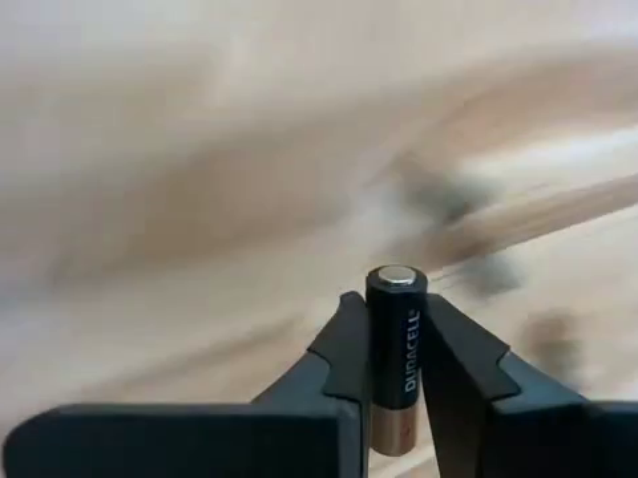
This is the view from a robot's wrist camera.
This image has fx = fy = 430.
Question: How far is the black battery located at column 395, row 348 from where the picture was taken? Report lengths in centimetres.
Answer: 9.5

